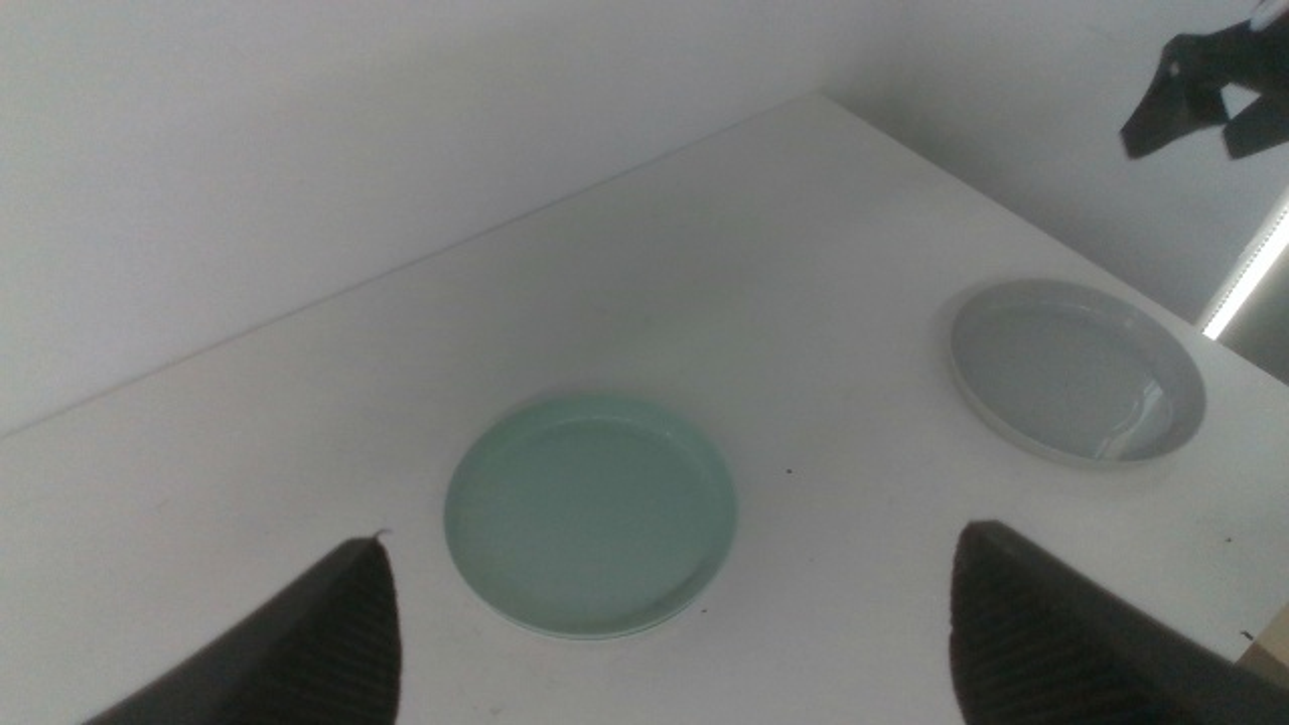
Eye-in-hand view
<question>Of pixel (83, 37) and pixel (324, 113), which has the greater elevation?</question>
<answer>Pixel (83, 37).</answer>
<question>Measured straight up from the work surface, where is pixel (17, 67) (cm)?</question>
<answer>~24.2 cm.</answer>
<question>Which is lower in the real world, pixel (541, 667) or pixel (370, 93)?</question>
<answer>Pixel (541, 667).</answer>
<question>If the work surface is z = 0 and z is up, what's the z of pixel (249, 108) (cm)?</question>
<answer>~17.5 cm.</answer>
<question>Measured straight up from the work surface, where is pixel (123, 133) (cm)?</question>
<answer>~18.6 cm.</answer>
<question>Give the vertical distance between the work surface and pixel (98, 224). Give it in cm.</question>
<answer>~13.4 cm.</answer>
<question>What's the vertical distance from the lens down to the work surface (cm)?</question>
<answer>~50.9 cm.</answer>
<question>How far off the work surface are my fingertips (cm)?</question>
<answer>~40.1 cm.</answer>
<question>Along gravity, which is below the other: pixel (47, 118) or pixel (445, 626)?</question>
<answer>Pixel (445, 626).</answer>
